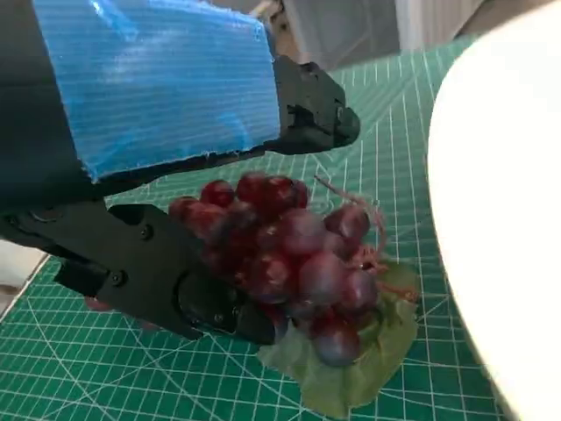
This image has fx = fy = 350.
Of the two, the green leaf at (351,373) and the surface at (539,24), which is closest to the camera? the green leaf at (351,373)
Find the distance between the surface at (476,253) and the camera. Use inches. 3.7 in
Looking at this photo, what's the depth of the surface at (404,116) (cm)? 22.7 cm
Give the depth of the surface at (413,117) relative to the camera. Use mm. 223 mm
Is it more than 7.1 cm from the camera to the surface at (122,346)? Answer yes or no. yes
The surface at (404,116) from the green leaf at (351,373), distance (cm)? 16.9 cm
